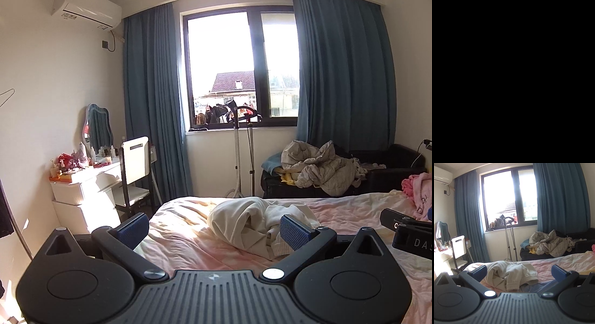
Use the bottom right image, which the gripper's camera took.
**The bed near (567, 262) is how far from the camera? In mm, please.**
808 mm

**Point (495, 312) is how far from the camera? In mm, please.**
42 mm

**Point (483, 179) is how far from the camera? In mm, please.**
1987 mm

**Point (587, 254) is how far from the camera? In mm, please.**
812 mm

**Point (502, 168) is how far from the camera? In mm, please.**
1755 mm

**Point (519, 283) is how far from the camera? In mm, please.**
546 mm

